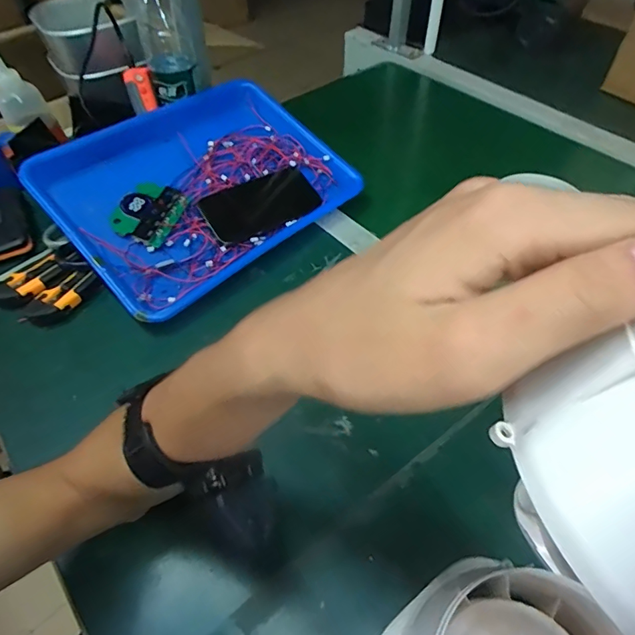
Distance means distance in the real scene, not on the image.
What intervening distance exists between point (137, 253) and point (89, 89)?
259 millimetres

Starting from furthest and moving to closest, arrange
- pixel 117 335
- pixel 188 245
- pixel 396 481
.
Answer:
pixel 188 245
pixel 117 335
pixel 396 481

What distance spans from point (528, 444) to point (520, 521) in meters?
0.268

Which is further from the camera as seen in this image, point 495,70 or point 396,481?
point 495,70

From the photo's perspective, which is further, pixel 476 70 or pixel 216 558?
pixel 476 70

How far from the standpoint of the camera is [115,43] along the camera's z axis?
63.6cm

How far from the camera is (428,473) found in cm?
38.6

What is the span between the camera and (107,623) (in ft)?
1.035

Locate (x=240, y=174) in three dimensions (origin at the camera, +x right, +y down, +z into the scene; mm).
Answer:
(-97, -182, 581)

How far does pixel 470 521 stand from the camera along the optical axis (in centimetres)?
35.8

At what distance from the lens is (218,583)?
0.332m

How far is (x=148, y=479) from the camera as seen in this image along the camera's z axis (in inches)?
10.09

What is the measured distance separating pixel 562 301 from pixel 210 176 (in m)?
0.533

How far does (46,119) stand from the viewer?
65.5cm

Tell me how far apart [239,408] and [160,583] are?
228 mm

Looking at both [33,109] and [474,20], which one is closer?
[33,109]

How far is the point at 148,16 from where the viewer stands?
22.61 inches

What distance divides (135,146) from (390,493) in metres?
0.501

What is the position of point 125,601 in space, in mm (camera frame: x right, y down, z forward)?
(-135, 201, 324)

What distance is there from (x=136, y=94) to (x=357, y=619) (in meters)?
0.642

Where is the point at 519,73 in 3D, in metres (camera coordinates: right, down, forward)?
(0.395, -0.475, 0.895)

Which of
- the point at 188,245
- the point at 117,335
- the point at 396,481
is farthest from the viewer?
the point at 188,245

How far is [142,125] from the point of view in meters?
0.567
